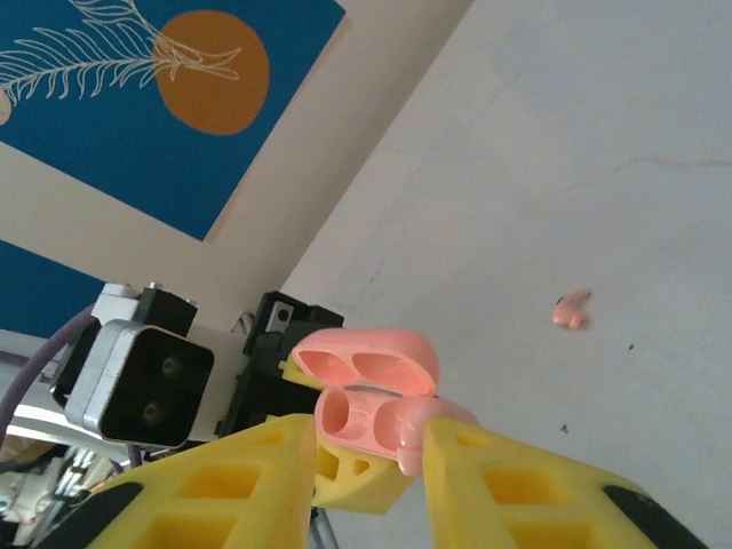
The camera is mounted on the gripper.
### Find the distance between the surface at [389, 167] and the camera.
Estimated at 627 millimeters.

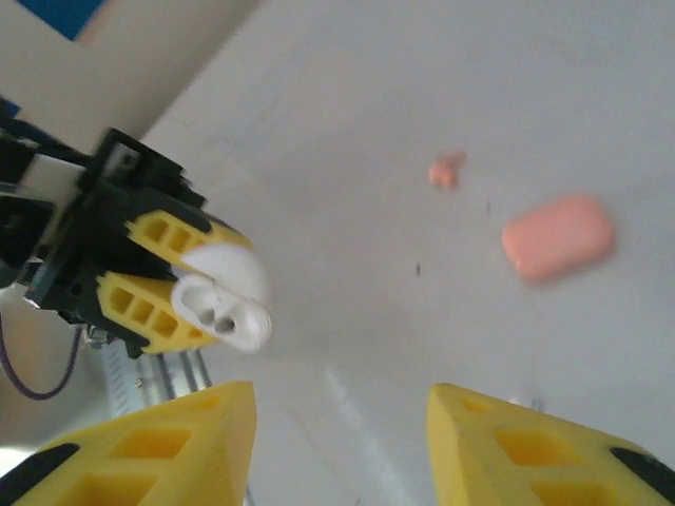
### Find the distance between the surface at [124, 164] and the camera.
Estimated at 206 millimeters.

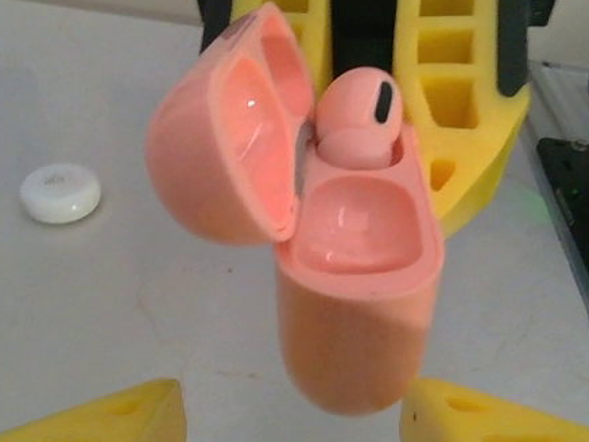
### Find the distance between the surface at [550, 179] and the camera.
Estimated at 439 millimeters.

